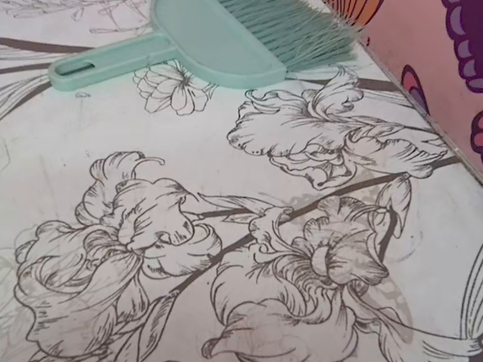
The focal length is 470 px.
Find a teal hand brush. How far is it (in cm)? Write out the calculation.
Location: (231, 23)
Opposite edges: (49, 76), (317, 9)
Size in the image = √((317 - 49)² + (76 - 9)²) = 276 px
Physical size ≈ 19.3 cm
Depth = focal length × physical size / size in the image = 470 × 19.3 / 276 = 32.9 cm
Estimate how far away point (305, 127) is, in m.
0.277
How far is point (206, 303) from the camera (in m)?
0.202
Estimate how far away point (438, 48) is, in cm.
33.3
